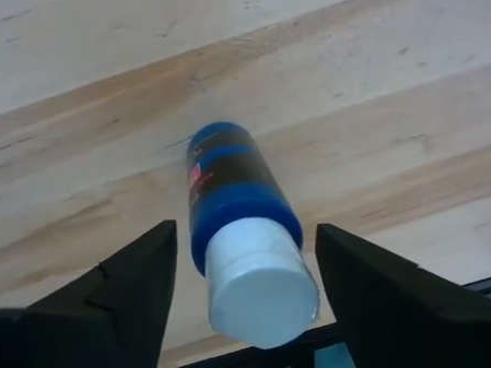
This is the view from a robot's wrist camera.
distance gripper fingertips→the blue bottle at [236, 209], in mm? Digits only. 14
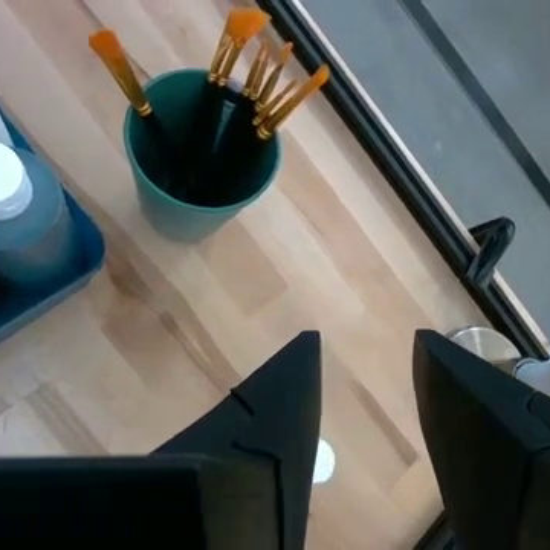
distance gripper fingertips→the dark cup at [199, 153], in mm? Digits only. 253
